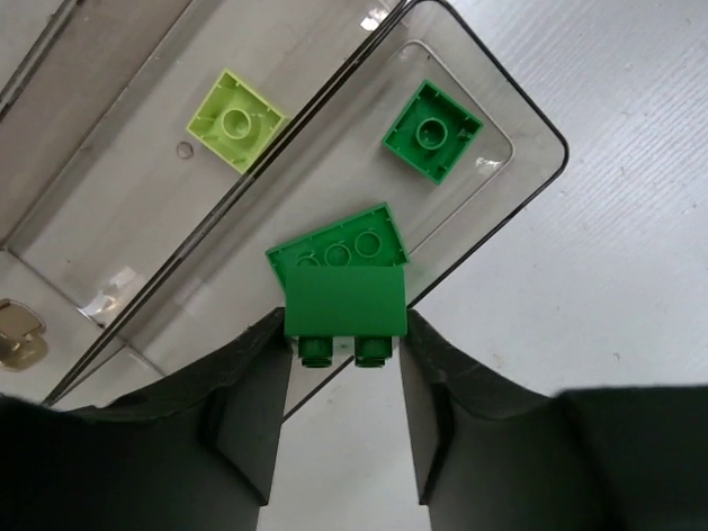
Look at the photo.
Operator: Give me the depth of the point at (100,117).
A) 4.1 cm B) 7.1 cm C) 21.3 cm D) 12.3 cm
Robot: C
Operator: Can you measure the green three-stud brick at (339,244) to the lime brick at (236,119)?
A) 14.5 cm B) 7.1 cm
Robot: B
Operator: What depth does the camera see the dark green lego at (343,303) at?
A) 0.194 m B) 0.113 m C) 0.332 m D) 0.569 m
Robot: B
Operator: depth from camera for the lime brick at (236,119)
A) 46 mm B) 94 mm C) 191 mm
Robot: C
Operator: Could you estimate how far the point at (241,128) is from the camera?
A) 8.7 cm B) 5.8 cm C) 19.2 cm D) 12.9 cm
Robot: C
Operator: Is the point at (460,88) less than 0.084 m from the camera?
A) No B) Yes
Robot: A
